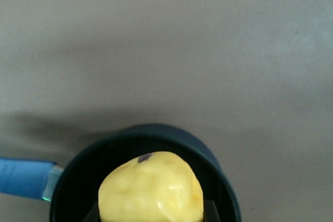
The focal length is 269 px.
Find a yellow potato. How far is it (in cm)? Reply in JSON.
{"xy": [149, 215], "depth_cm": 12.3}
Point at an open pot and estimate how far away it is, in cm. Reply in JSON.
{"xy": [215, 169], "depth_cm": 21.4}
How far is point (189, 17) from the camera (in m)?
0.285
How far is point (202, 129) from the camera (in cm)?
29.9
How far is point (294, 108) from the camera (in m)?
0.288
